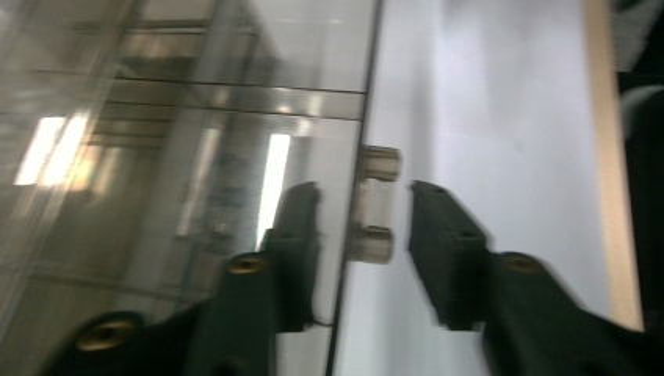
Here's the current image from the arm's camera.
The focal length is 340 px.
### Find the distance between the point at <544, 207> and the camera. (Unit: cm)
17.2 centimetres

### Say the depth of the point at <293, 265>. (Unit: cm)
7.6 centimetres

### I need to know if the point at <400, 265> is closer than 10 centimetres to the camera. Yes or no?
no

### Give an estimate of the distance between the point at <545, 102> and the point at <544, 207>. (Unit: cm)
6.2 centimetres

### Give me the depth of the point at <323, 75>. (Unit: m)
0.218 metres

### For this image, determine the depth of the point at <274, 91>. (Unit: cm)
21.8 centimetres

